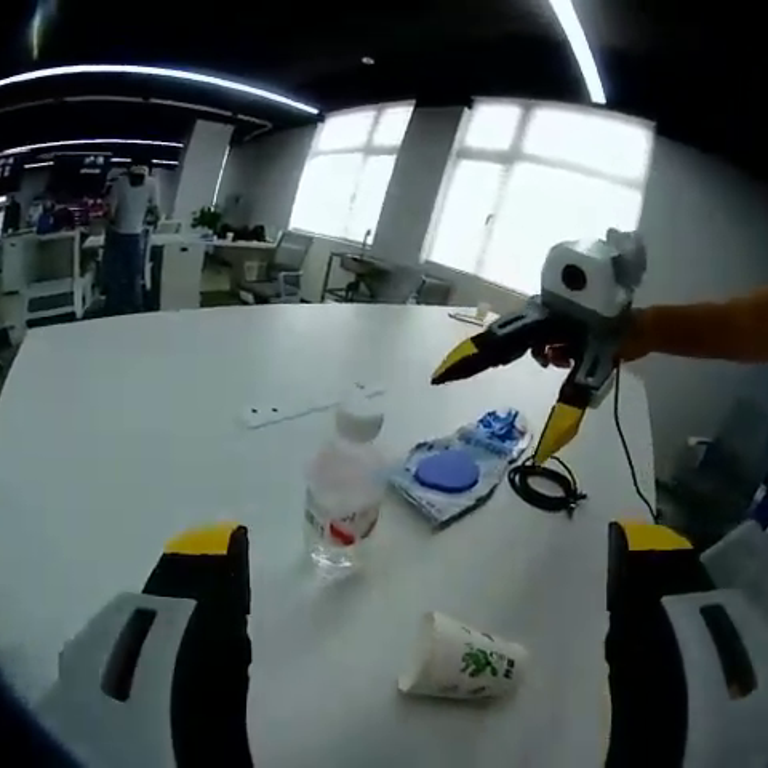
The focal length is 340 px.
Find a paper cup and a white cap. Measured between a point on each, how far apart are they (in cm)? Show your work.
Paper cup: pixel (463, 663), depth ≈ 16.7 cm
White cap: pixel (360, 415), depth ≈ 21.1 cm
Difference in the image plane ≈ 18.1 cm
Depth difference = 21.1 − 16.7 = 4.4 cm
Total distance = √(difference in the image plane² + depth difference²) = √(18.1² + 4.4²) = 18.6 cm
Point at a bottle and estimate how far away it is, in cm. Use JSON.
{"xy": [346, 479], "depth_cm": 22.0}
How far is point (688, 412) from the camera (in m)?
1.946
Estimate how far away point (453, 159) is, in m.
2.670
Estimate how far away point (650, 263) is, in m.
1.941
